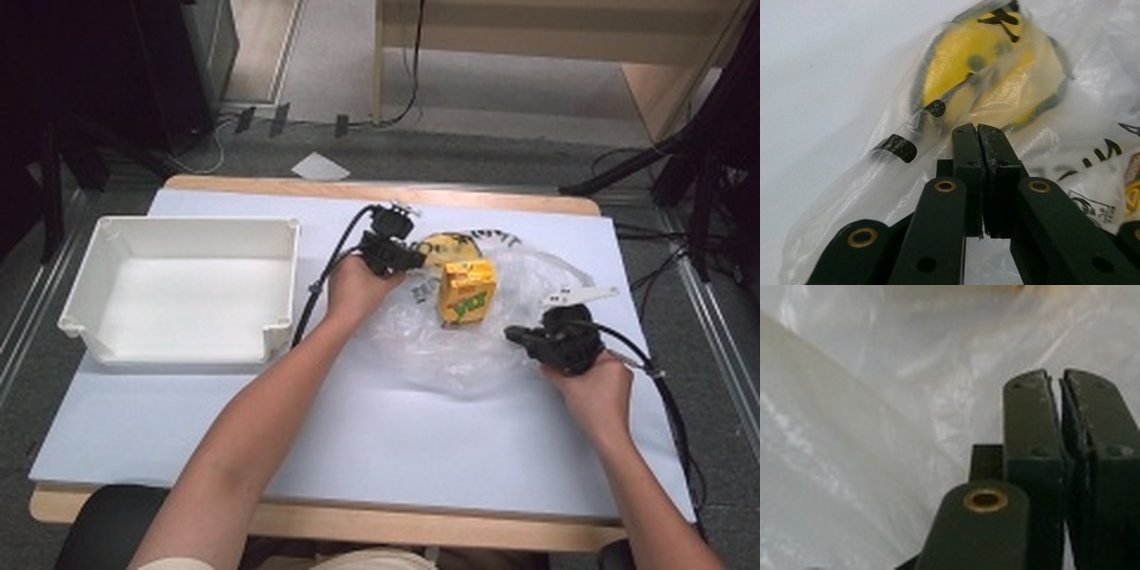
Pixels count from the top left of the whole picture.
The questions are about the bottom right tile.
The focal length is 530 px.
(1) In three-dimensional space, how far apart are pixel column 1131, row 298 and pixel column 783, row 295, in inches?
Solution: About 4 in.
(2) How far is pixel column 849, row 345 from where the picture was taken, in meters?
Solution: About 0.15 m.
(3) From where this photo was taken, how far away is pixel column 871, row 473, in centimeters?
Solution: About 12 cm.
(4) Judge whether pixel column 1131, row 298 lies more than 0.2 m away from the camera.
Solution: No.
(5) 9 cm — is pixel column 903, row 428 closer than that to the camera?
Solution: No.
